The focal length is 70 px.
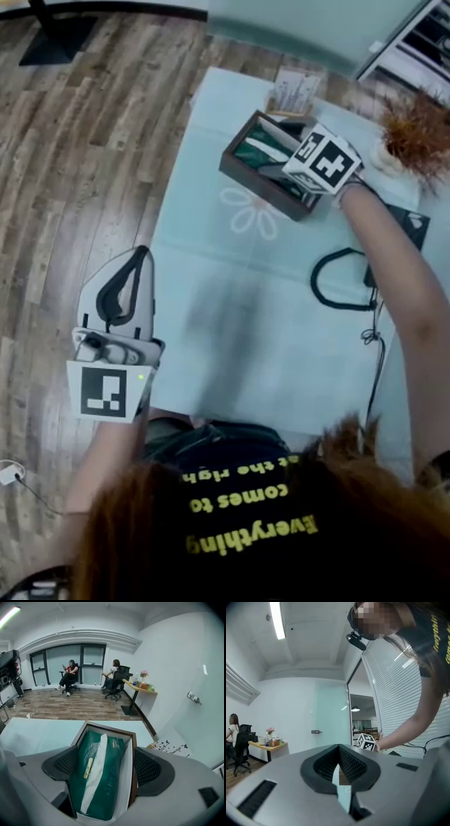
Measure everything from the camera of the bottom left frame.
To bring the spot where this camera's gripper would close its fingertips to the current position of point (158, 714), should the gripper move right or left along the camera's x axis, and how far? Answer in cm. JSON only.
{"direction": "right", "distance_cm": 96.3}

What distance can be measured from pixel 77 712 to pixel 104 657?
7.368 ft

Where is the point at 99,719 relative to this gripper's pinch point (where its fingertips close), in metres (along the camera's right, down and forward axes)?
(-0.230, 0.059, 1.247)

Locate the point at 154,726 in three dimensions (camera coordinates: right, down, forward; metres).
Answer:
(0.917, 0.270, 1.298)

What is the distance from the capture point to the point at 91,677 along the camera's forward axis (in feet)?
8.391

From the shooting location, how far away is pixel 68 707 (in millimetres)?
1416

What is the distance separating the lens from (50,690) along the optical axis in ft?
6.396

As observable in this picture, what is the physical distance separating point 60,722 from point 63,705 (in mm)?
1581

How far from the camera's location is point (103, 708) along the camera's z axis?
5.453ft

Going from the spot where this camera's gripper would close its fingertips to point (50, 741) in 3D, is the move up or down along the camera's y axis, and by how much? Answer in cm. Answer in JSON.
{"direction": "down", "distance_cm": 5.8}

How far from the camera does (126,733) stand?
0.499ft

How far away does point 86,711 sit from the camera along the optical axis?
1.454 metres

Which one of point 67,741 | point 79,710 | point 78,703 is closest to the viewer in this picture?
point 67,741

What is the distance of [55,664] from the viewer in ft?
5.812

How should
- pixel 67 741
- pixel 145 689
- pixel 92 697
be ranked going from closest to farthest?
pixel 67 741
pixel 145 689
pixel 92 697

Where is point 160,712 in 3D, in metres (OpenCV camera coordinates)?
(0.952, -0.033, 1.185)

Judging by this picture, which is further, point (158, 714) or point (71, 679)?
point (71, 679)

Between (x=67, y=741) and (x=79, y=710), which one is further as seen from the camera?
(x=79, y=710)

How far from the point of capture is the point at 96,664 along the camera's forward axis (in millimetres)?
2276

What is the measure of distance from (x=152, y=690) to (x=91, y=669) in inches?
94.32

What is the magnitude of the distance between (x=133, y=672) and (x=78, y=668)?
2.087 metres

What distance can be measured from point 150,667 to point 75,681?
2277 mm

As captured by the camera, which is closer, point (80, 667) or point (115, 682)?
point (115, 682)

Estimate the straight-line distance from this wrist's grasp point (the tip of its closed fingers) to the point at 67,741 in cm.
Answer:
20.1

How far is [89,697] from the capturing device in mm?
1993

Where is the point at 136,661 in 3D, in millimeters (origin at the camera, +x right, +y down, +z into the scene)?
(853, -1748, 1860)

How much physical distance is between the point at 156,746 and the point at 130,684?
1233 millimetres
